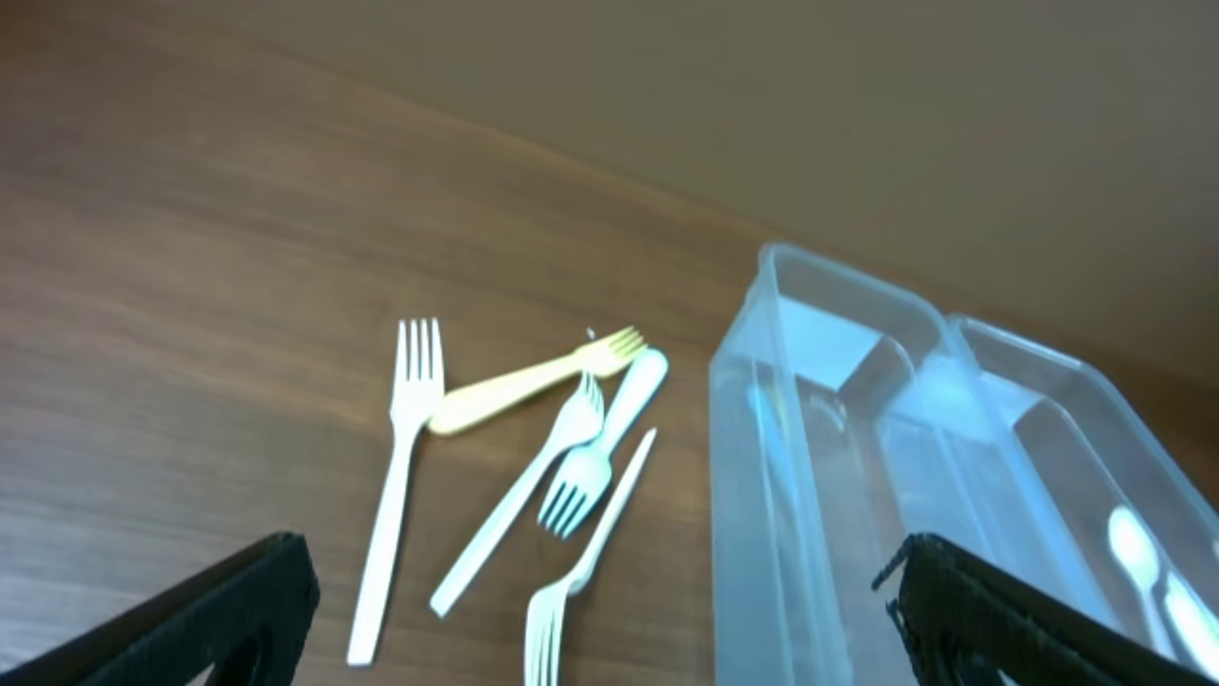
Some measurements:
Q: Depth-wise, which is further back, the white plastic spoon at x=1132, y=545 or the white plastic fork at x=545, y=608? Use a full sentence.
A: Comparing the white plastic spoon at x=1132, y=545 with the white plastic fork at x=545, y=608, the object at greater depth is the white plastic spoon.
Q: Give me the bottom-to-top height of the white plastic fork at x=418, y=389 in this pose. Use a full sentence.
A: The white plastic fork at x=418, y=389 stands 0.6in high.
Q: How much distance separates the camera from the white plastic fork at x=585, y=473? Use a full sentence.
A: The distance between the lens and the white plastic fork at x=585, y=473 is 12.6in.
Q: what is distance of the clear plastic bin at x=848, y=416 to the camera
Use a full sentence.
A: In camera coordinates, the clear plastic bin at x=848, y=416 has a depth of 17.7in.
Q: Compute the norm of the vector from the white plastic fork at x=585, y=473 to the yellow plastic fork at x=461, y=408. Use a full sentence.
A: As the crow flies, the white plastic fork at x=585, y=473 to the yellow plastic fork at x=461, y=408 is 2.9in.
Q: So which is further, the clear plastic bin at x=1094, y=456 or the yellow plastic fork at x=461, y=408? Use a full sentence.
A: Between the clear plastic bin at x=1094, y=456 and the yellow plastic fork at x=461, y=408, the one lying at greater depth is the clear plastic bin.
